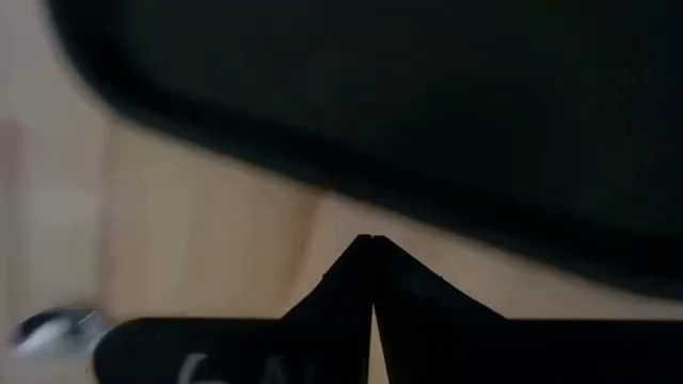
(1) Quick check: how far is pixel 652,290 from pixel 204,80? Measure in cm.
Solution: 22.3
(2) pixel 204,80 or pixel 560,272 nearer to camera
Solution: pixel 560,272
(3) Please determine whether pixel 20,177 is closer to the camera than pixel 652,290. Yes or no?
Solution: No.
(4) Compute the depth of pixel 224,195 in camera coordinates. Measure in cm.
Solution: 18.7
